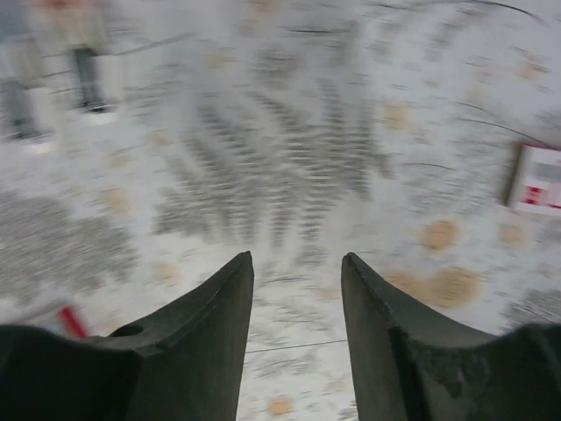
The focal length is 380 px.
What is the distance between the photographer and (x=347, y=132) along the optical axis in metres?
0.224

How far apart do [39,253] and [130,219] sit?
0.235 feet

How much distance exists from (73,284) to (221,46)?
189 mm

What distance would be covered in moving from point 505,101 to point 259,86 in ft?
0.466

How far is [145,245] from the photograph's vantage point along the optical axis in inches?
10.07

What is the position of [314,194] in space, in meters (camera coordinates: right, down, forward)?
(0.021, -0.010, 0.237)

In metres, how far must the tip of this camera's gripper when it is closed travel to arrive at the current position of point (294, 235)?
0.096

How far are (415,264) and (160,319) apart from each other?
0.644 ft

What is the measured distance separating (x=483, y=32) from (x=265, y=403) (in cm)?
28.5

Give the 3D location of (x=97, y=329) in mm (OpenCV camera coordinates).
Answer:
(-132, 86, 278)

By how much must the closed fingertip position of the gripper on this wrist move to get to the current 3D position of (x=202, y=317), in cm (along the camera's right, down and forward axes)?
(-2.4, 0.4, -6.4)

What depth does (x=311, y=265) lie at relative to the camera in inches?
9.84

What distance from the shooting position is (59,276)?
0.268 meters

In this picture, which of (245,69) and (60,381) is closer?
(60,381)

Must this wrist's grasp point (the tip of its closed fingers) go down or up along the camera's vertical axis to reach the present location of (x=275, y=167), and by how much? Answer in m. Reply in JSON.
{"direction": "up", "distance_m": 0.046}

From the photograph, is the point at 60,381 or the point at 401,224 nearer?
the point at 60,381

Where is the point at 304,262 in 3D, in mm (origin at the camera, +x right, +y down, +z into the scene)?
(16, 34, 250)

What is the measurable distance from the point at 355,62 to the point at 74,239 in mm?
213

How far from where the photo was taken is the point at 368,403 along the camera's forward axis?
0.096m

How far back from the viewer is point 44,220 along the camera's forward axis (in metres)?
0.257

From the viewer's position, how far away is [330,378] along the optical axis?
273 mm

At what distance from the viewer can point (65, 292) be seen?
0.889 ft

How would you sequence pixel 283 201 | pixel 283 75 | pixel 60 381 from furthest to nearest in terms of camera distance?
pixel 283 201
pixel 283 75
pixel 60 381

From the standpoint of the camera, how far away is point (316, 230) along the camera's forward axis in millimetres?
243

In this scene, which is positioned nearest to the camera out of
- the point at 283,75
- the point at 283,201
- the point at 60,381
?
the point at 60,381

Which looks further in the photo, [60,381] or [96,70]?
[96,70]

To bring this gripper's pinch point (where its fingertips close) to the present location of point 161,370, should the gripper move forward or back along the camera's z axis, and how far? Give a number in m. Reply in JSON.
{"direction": "back", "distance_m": 0.093}
